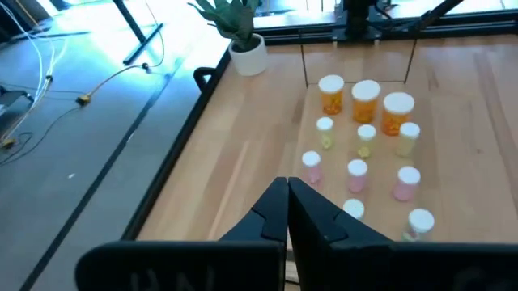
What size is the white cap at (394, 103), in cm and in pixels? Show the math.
Physical size ≈ 4.5 cm
Opposite edges: (384, 103), (413, 103)
Apparent size = 413 − 384 = 29 px
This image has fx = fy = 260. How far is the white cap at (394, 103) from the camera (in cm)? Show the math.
Depth = focal length × physical size ÷ apparent size = 260 × 4.5 ÷ 29 = 40.3 cm
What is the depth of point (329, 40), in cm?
74.0
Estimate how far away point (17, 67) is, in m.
3.307
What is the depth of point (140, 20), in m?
3.270
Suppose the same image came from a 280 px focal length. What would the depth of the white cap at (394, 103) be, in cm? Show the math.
Depth = focal length × physical size ÷ apparent size = 280 × 4.5 ÷ 29 = 43.4 cm
